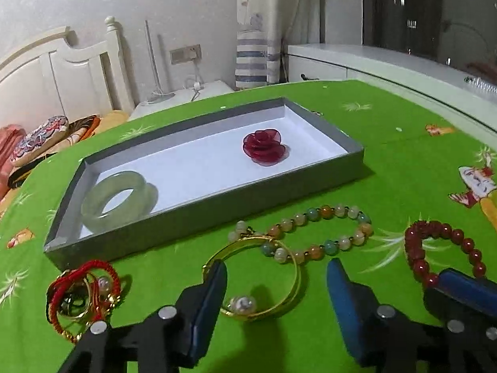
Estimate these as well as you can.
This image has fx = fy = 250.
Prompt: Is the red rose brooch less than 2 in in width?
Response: Yes.

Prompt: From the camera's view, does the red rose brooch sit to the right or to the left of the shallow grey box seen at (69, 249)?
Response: Right.

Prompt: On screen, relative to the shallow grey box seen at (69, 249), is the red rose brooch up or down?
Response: Up.

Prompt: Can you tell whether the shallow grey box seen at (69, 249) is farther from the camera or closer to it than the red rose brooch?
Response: Closer.

